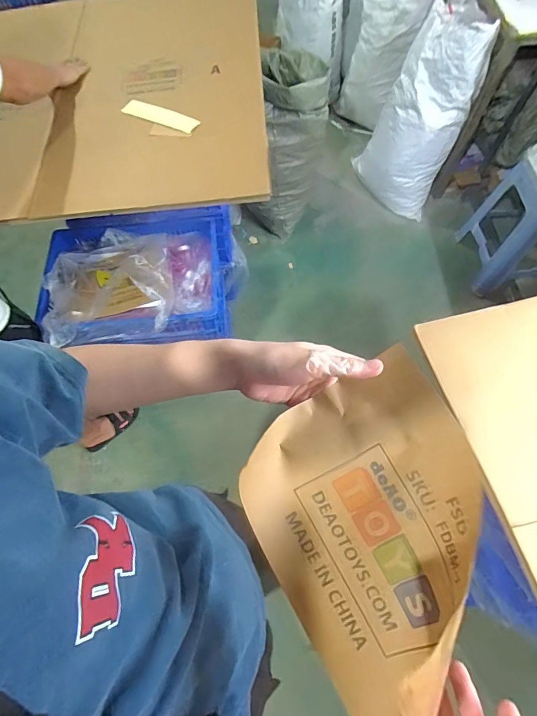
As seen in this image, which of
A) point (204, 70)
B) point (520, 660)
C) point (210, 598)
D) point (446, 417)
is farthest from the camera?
point (520, 660)

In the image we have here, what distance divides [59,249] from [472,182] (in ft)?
5.986

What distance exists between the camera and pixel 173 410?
1540 mm

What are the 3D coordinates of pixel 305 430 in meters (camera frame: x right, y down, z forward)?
(0.034, 0.069, 0.381)

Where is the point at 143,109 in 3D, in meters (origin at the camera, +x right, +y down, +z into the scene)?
(-0.324, -0.643, 0.993)

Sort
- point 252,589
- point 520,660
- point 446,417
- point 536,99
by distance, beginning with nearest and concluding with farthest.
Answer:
1. point 446,417
2. point 252,589
3. point 520,660
4. point 536,99

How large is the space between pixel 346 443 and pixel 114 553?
21.2cm

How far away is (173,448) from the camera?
152.5cm

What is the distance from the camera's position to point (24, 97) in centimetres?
86.7

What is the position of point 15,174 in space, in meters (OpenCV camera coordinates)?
(-0.678, -0.490, 1.019)

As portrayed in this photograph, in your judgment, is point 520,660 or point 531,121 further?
point 531,121

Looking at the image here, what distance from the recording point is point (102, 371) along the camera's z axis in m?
0.396

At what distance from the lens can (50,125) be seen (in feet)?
3.258

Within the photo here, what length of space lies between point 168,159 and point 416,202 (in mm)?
1340

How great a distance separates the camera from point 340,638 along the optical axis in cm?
35.9

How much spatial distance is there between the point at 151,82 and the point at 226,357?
1.024 meters

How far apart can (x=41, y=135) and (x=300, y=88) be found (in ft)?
2.829

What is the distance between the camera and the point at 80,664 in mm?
223

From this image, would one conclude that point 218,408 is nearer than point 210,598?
No

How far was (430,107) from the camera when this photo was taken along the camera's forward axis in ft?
5.059

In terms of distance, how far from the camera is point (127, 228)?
1.224 m

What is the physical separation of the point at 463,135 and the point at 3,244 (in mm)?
2029

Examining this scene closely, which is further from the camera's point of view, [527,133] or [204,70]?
[527,133]
